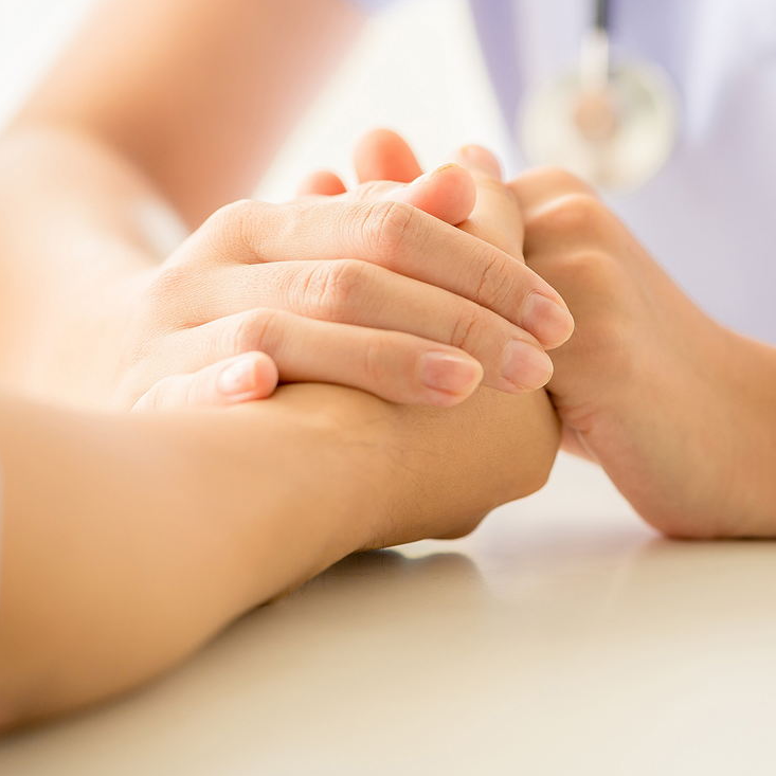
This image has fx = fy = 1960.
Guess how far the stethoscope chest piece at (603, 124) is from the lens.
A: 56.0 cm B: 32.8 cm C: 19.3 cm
A

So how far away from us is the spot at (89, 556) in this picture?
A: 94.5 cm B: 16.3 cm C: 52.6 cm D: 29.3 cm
D

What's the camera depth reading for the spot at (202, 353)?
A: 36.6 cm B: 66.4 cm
A

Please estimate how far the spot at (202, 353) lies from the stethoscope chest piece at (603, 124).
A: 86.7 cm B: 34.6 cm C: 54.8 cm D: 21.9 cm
D

